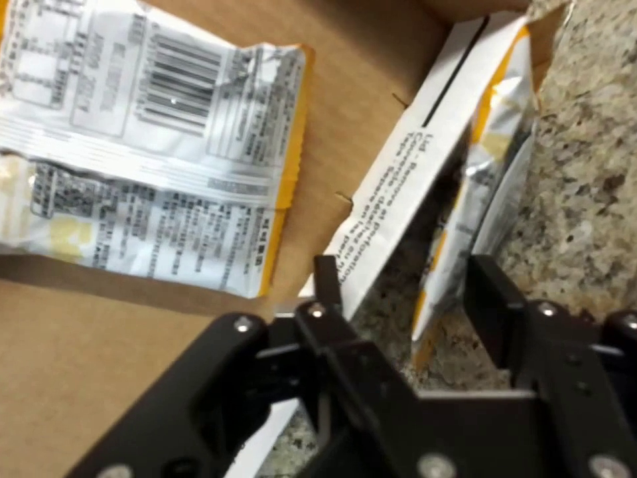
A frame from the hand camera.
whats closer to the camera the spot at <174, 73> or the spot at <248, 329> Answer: the spot at <248, 329>
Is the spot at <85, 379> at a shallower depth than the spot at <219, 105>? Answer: no
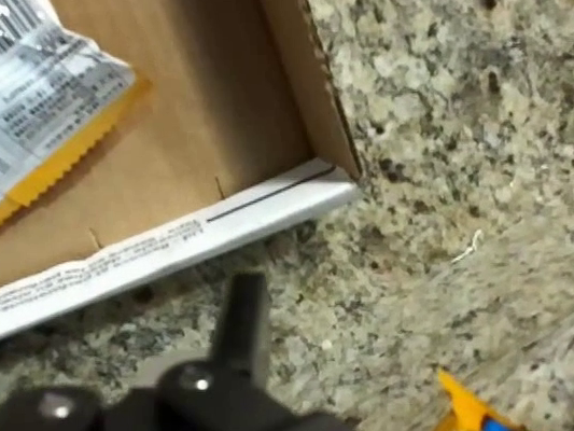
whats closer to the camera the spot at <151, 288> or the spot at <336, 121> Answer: the spot at <336, 121>
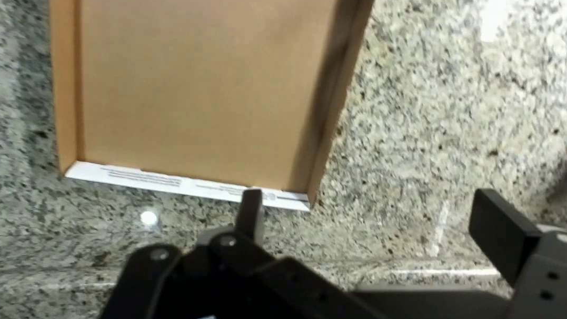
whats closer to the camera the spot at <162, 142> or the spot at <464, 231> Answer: the spot at <162, 142>
